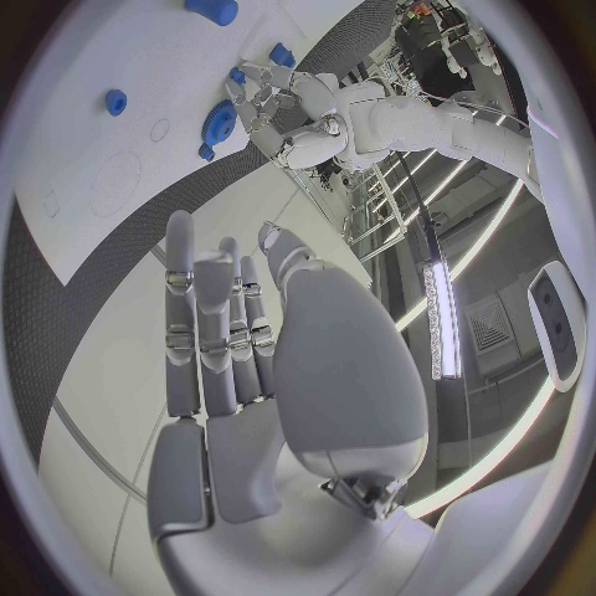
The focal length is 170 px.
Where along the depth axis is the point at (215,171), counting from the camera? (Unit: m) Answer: 0.298m
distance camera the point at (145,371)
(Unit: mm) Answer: 677mm
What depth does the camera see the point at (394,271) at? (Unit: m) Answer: 2.225m
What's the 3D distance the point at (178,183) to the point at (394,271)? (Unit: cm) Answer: 264.2cm
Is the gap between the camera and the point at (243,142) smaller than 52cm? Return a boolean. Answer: true
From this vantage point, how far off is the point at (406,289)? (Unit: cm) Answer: 199.6cm
